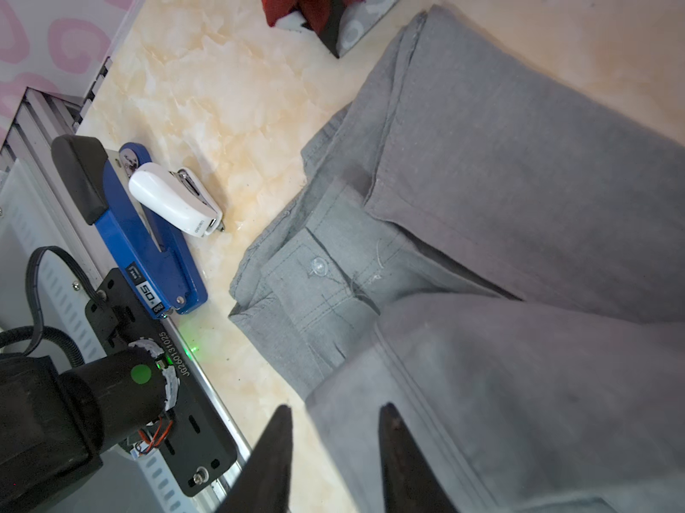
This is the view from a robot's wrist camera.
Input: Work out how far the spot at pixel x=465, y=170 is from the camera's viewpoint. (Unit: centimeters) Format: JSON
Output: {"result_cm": 16.1}
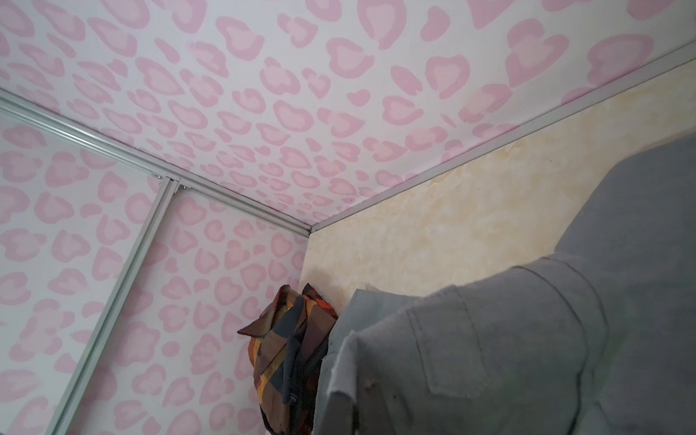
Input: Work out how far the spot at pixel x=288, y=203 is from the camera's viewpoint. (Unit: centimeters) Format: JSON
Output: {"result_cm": 82.3}
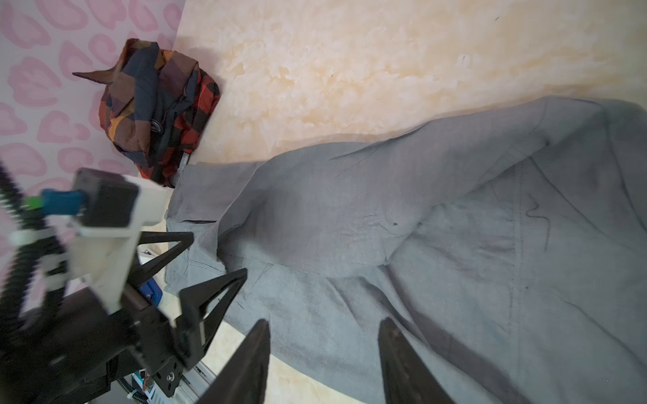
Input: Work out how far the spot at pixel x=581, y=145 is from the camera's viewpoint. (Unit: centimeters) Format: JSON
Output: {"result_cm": 20.0}
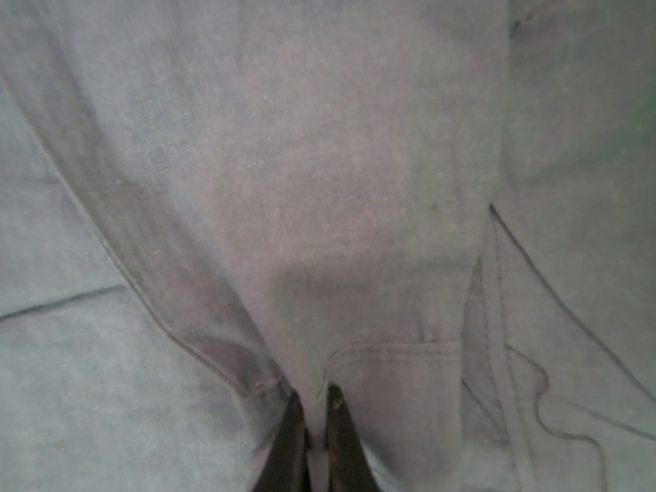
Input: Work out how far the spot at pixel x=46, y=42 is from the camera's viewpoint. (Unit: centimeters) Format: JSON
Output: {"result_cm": 8.2}
